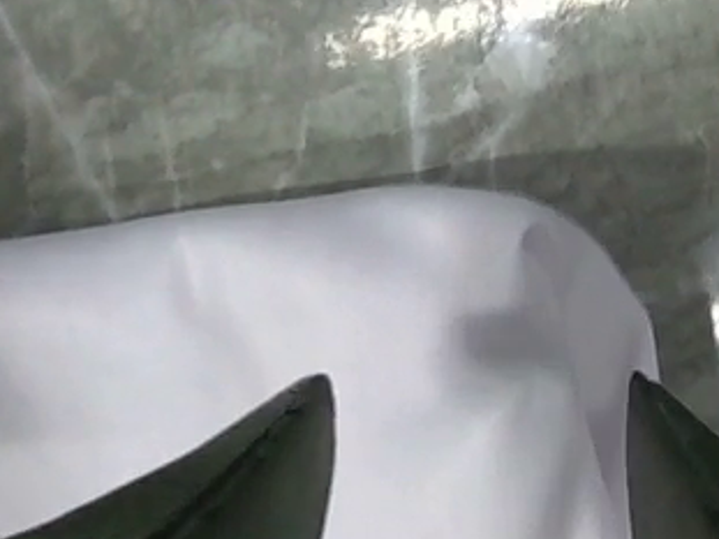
* **point column 525, row 112 or point column 167, row 304 in front:** point column 525, row 112
* **distance from point column 391, row 204 to point column 525, row 112:** 1.5 in
* **distance point column 167, row 304 to point column 162, row 72:** 2.4 in
* **farther from camera (point column 119, row 209 vs point column 151, row 230):** point column 119, row 209
* **point column 21, row 315 depth value:** 10.4 in
* **distant one of point column 162, row 72, point column 391, row 204:** point column 162, row 72
